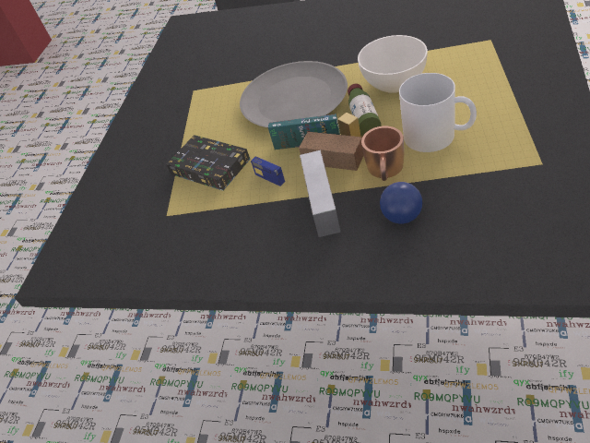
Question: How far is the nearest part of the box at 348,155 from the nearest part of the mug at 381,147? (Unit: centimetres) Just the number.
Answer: 1.1

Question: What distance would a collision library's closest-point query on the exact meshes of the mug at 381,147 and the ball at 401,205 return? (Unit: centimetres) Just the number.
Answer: 3.3

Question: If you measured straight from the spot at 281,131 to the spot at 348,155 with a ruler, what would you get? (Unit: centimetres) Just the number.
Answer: 15.0

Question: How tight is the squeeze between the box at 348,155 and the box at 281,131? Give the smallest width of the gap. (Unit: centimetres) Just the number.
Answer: 0.7

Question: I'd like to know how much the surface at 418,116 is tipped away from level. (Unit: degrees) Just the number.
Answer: 90

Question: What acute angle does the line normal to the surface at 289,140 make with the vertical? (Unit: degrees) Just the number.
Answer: 90

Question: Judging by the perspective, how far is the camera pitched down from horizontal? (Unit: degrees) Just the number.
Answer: 46

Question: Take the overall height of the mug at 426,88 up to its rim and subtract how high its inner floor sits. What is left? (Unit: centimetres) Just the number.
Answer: 9.8

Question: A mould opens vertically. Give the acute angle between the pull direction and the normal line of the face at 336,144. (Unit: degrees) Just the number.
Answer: 0

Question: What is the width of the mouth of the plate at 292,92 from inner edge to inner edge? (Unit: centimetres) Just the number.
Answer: 22.1

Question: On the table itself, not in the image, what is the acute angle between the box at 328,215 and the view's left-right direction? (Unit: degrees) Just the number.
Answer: 82

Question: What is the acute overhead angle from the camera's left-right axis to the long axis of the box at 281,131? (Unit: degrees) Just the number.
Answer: 3

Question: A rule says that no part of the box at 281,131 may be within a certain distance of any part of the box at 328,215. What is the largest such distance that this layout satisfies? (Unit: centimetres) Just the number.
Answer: 8.0

